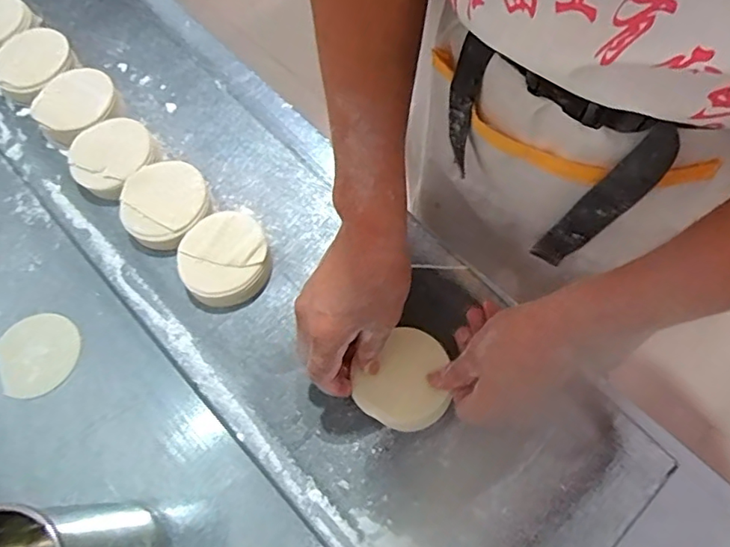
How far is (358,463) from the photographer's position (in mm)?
480

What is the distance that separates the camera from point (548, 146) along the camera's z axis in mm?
401

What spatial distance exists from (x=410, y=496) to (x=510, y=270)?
38.0 cm

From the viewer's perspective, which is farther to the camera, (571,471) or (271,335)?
(271,335)

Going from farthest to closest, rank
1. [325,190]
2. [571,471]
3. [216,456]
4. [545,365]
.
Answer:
[325,190] > [216,456] > [571,471] > [545,365]

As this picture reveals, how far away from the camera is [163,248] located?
1.883ft

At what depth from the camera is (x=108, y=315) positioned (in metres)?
0.578

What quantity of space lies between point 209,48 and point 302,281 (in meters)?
0.333

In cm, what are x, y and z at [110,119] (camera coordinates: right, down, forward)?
(-28.1, -17.1, 62.8)

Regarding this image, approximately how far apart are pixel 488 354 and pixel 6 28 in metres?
0.699

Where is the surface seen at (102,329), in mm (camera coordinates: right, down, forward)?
(-264, 57, 573)

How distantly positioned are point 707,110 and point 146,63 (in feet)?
2.035

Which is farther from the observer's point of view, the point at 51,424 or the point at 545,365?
the point at 51,424

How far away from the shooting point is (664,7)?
25.1 cm

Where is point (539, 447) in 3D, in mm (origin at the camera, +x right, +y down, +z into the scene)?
(157, 156, 473)

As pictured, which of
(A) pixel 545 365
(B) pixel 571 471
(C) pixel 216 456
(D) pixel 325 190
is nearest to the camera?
(A) pixel 545 365

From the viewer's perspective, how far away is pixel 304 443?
49.2cm

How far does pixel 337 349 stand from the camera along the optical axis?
421 millimetres

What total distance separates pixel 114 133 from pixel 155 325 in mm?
230

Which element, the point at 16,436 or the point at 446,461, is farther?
the point at 16,436

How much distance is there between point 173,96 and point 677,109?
21.70 inches

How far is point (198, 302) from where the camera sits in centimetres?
54.4

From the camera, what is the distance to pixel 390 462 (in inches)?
18.80
